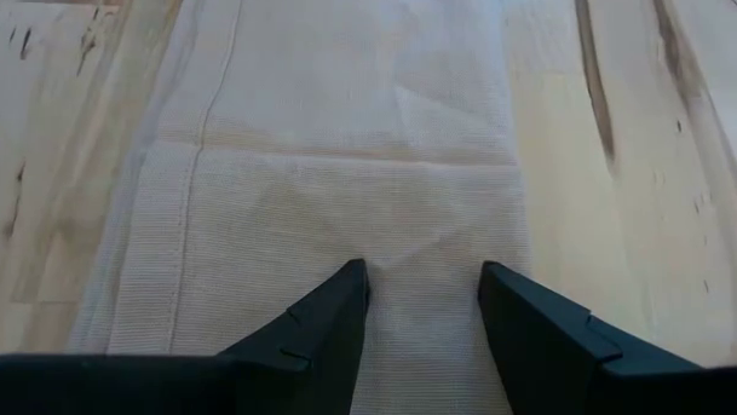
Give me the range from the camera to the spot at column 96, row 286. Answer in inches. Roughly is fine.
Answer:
4 in
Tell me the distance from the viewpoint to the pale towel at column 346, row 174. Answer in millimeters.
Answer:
114 mm
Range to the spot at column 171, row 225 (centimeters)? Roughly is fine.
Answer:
11 cm
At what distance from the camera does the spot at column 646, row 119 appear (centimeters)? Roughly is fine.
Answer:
13 cm
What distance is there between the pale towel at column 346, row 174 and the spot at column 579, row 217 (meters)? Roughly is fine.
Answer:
0.07 m
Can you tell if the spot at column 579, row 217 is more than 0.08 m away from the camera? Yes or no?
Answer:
yes
